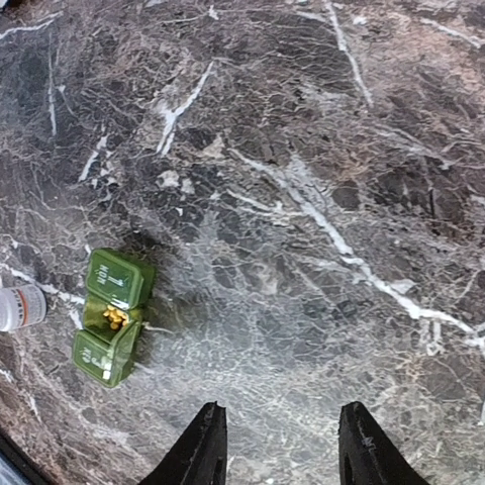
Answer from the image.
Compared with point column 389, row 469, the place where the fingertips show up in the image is higher.
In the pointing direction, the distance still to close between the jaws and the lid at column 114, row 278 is 4 inches.
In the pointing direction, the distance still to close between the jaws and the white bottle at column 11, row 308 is 4 inches.
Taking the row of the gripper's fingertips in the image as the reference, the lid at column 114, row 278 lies above it.
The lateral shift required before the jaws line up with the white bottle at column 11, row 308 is 8 inches left.
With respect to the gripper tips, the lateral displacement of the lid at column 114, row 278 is 4 inches left.
